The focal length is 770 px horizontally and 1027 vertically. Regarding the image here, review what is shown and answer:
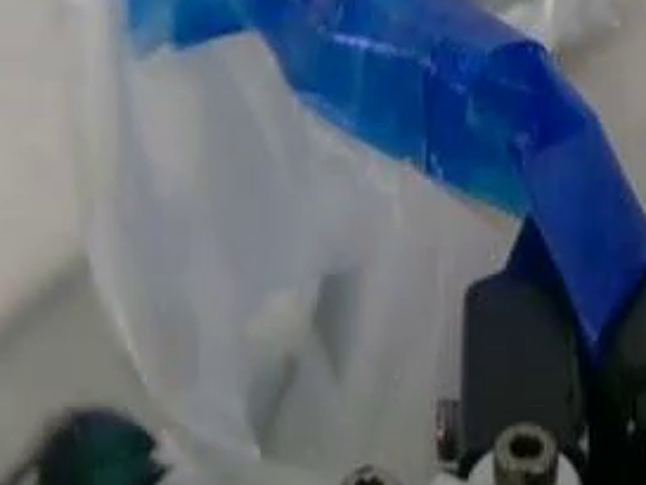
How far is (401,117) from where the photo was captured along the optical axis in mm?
135

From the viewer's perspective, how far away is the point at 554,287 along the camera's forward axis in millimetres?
114

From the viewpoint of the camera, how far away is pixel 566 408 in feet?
0.316

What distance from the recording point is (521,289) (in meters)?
0.117

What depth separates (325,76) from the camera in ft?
0.465
